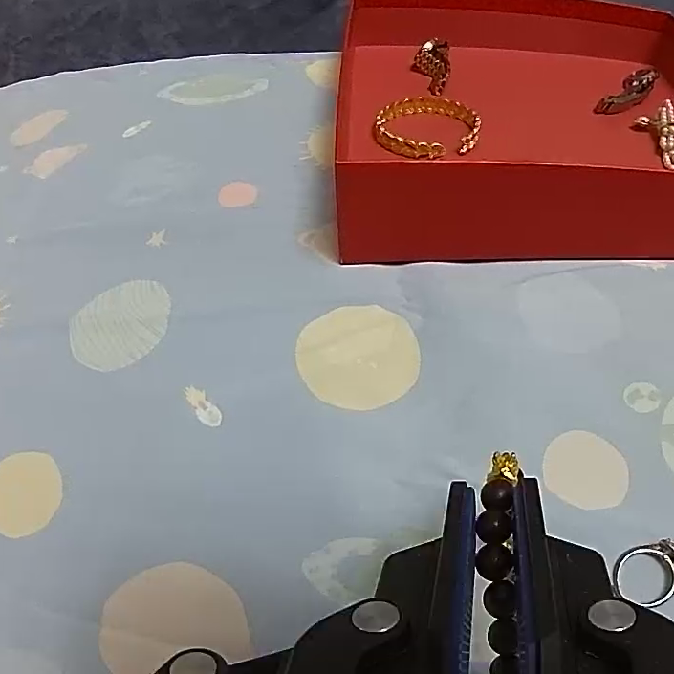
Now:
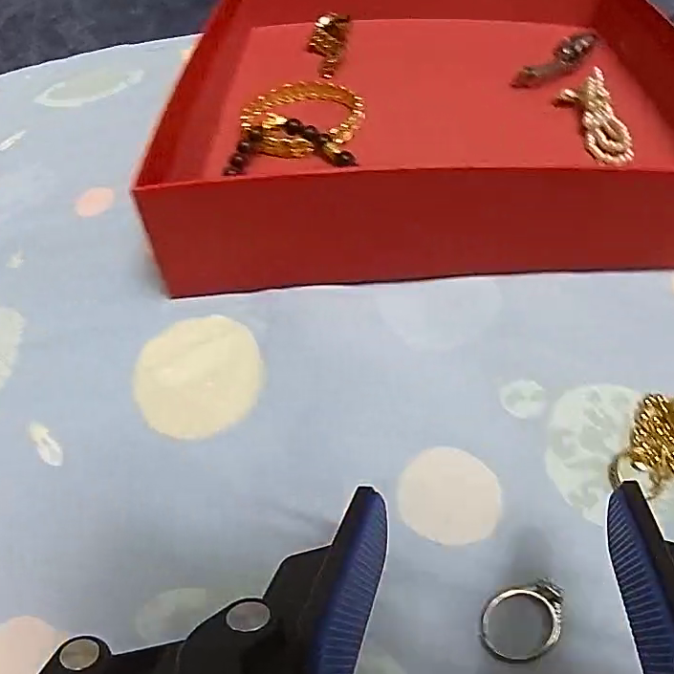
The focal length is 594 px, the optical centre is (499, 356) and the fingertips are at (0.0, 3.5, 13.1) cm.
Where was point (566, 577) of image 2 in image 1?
out of view
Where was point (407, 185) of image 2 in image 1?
[523, 178]
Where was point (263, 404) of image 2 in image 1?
[423, 383]
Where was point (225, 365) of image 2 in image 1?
[386, 350]
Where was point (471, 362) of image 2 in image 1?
[598, 364]
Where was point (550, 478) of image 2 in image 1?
[666, 462]
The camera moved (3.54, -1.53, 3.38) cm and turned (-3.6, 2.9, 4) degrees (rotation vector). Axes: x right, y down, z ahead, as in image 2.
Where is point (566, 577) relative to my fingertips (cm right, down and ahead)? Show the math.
Match in image 1: out of view, so can't triangulate
Depth by eye: about 15.3 cm
Right of the camera: about 1.8 cm
Down from the camera: about 6.0 cm
Offset = (right, down, depth) - fingertips = (1.8, 6.0, 15.3) - (0.0, 3.5, 13.1) = (1.8, 2.5, 2.2) cm
Between the fingers? no
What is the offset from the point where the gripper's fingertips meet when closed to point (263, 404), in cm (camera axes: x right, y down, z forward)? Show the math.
Match in image 1: (423, 383)
Lens distortion: too large to triangulate
Depth by eye: about 17.0 cm
Right of the camera: about -7.2 cm
Down from the camera: about 1.5 cm
Offset = (right, down, depth) - fingertips = (-7.2, 1.5, 17.0) - (0.0, 3.5, 13.1) = (-7.2, -2.0, 3.9) cm
Between the fingers? no
